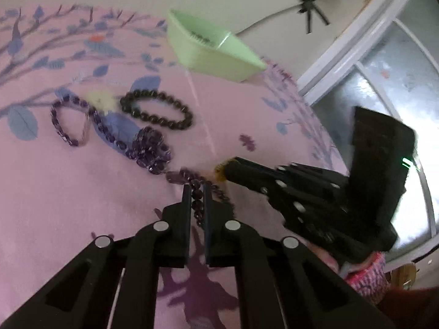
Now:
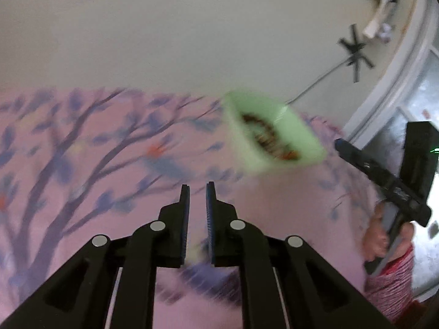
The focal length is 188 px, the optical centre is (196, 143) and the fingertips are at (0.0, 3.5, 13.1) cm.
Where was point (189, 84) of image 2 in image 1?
[138, 4]
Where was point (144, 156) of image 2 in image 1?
[85, 40]
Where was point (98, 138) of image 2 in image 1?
[50, 30]
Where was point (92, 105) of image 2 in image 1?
[51, 15]
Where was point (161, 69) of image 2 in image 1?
out of view
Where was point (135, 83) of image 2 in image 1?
[91, 0]
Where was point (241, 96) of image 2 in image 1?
[186, 16]
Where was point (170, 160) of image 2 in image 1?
[109, 44]
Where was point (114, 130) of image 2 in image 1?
[65, 27]
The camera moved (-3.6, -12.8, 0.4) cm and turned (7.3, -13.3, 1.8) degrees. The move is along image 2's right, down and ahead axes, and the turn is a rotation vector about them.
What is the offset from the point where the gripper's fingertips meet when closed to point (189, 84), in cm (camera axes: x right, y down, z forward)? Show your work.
Match in image 1: (138, 4)
Lens distortion: too large to triangulate
Estimated depth ≈ 32.8 cm
Right of the camera ≈ -1.3 cm
Down from the camera ≈ -10.8 cm
From the fingertips = (right, down, depth) - fingertips = (-1.3, -10.8, 32.8) - (0.0, 3.5, 13.1) = (-1.3, -14.3, 19.7) cm
If I closed now, would that point be between the fingertips? no
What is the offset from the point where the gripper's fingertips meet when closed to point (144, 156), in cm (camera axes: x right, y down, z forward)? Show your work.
Match in image 1: (85, 40)
Lens distortion: too large to triangulate
Estimated depth ≈ 24.0 cm
Right of the camera ≈ -6.9 cm
Down from the camera ≈ 1.7 cm
From the fingertips = (right, down, depth) - fingertips = (-6.9, 1.7, 24.0) - (0.0, 3.5, 13.1) = (-6.9, -1.8, 10.9) cm
If I closed now, would that point be between the fingertips? no
